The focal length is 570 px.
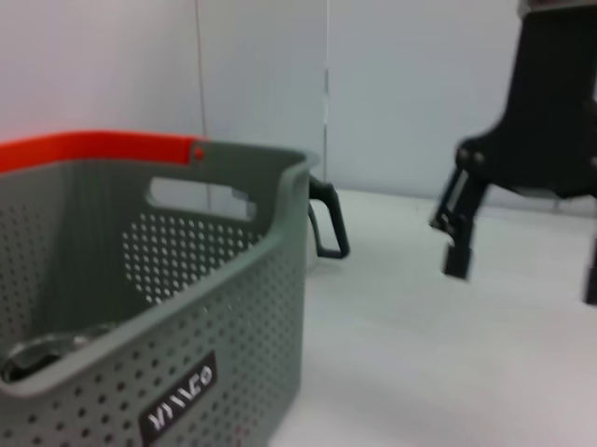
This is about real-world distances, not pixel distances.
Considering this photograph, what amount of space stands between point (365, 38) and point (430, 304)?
1.697 ft

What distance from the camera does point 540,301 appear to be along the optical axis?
0.59 metres

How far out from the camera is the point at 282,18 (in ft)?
2.61

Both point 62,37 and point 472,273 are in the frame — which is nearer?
point 62,37

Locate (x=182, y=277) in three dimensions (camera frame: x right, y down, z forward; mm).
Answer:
(-97, 45, 501)

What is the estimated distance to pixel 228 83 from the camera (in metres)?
0.70

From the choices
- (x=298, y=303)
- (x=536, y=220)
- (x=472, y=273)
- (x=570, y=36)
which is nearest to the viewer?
(x=570, y=36)

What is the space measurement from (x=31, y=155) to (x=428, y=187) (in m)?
0.66

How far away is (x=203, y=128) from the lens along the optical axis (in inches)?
26.03

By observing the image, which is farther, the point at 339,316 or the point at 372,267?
the point at 372,267

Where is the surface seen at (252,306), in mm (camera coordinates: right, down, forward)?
(-23, 47, 333)

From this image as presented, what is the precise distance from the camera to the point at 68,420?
8.86 inches

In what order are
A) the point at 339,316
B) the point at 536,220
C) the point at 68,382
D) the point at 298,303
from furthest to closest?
the point at 536,220
the point at 339,316
the point at 298,303
the point at 68,382

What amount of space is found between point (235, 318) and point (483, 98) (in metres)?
0.69

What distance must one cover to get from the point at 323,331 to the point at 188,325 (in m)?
0.27

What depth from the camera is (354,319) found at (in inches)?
21.84

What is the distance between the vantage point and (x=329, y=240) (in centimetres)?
75.6

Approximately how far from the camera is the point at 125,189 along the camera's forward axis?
1.634ft

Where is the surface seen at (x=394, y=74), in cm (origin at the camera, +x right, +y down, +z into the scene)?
(16.5, -24.7, 92.2)

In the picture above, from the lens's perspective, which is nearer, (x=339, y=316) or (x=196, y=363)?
(x=196, y=363)

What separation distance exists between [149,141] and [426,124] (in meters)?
0.57

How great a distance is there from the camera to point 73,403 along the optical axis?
225mm

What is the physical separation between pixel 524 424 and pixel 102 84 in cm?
45.1
